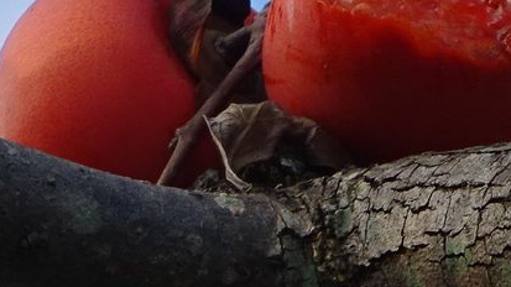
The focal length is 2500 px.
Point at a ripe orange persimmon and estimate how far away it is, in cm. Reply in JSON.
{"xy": [431, 38], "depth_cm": 54.0}
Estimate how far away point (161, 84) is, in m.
0.586
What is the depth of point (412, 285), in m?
0.512
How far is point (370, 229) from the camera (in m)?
0.518
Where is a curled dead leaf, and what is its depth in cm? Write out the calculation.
Location: (275, 144)
Edges: (209, 128), (353, 165)
Span in the image = √((353 - 209)² + (165 - 128)²) = 149 px
Physical span ≈ 3.2 cm
Distance = focal length × physical span / span in the image = 2500 × 3.2 / 149 = 53.7 cm
